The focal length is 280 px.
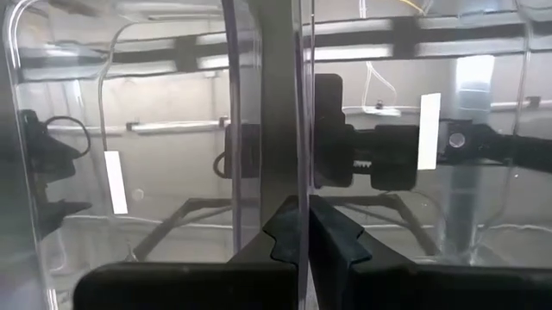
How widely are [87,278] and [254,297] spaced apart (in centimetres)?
2.1

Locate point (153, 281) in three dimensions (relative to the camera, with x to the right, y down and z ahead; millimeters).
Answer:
(-16, 16, 35)

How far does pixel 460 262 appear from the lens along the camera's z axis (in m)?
0.16

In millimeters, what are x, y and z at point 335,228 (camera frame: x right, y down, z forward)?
(16, 20, 76)

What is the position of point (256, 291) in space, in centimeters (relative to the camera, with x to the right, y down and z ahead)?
(-0.3, 1.7, 3.5)

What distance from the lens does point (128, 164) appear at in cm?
16.9

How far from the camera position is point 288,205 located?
0.09 m

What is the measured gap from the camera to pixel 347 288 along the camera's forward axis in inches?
2.37

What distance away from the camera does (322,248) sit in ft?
0.26

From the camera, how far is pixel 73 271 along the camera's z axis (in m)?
0.19

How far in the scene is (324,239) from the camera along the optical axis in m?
0.08

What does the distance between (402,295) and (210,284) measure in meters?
0.03

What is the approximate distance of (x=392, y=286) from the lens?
0.04 m

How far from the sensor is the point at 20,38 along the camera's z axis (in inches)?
6.20
